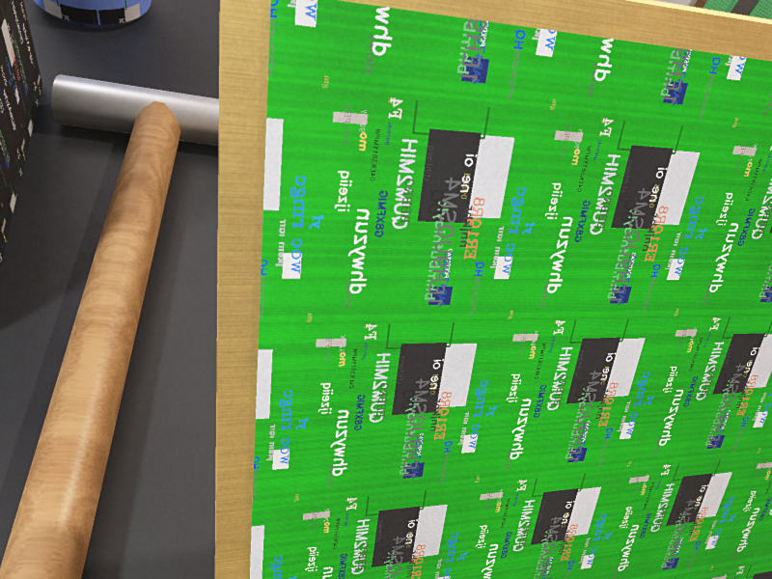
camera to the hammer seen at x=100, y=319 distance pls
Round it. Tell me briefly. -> Somewhere near 25 cm.
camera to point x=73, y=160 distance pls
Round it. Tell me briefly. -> Somewhere near 33 cm.
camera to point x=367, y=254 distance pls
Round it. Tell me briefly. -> Somewhere near 14 cm.
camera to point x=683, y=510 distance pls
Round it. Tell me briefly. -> Somewhere near 21 cm.
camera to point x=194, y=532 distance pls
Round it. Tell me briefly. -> Somewhere near 23 cm.
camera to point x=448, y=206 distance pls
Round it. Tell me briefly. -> Somewhere near 14 cm.
